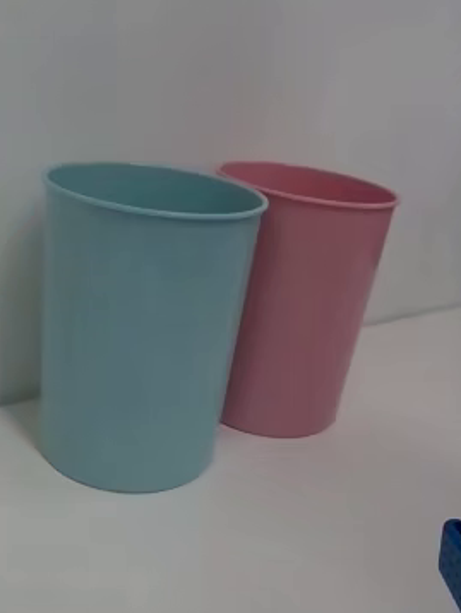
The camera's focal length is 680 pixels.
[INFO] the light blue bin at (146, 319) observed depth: 17.5 in.
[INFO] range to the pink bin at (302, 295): 22.1 in.
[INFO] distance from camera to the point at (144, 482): 19.4 in.
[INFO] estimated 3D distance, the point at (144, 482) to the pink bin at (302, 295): 7.8 in.
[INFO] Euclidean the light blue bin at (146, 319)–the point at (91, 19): 9.9 in.
